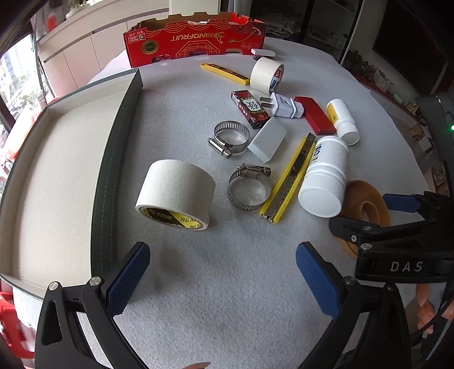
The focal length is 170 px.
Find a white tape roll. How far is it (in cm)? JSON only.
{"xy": [177, 192], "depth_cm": 8.9}
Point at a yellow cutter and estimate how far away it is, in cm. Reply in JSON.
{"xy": [271, 210], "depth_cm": 13.1}
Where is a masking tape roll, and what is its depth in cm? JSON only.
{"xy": [361, 196], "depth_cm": 13.2}
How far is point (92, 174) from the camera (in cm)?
14.1
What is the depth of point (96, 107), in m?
0.191
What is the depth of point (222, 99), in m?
0.201
